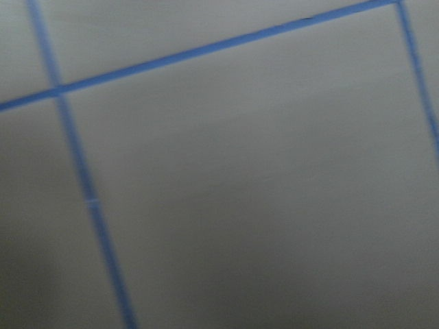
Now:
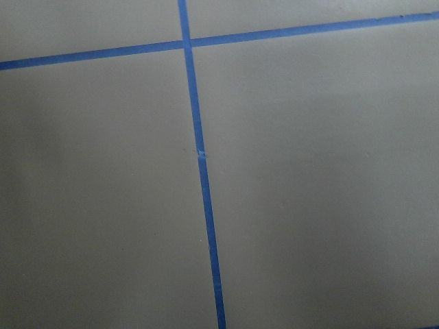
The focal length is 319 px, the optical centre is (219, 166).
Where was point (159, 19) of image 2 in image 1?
[27, 71]
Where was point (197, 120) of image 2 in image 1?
[82, 168]
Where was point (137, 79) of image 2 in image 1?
[14, 135]
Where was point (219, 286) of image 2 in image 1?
out of view
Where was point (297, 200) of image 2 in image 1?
[200, 236]
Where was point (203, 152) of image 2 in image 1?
[92, 200]
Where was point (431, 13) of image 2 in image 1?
[311, 16]
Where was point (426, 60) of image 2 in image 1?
[315, 67]
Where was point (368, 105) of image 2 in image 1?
[258, 125]
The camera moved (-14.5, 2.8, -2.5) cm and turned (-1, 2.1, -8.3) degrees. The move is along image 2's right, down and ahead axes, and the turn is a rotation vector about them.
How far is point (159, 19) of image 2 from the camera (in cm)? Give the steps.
Match in image 1: (27, 71)
Lens distortion: small
Corrected for the turn = (27, 71) rotated by (1, -2.1, 8.3) degrees = (26, 34)
Disparity in x = 26 − 159 = -133 px
Pixels from centre = 26 − 219 = -193 px
Depth = (focal length × move right − pixels from centre × move ahead) / disparity = (319 × (-14.5) − (-193) × (-2.5)) / (-133) = (-4625.5 − 482.5) / (-133) = -5108 / (-133) = 38.4 cm
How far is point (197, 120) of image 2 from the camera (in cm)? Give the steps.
Match in image 1: (82, 168)
Lens distortion: small
Corrected for the turn = (82, 168) rotated by (1, -2.1, 8.3) degrees = (69, 141)
Disparity in x = 69 − 197 = -128 px
Pixels from centre = 69 − 219 = -150 px
Depth = (focal length × move right − pixels from centre × move ahead) / disparity = (319 × (-14.5) − (-150) × (-2.5)) / (-128) = (-4625.5 − 375) / (-128) = -5000.5 / (-128) = 39.1 cm
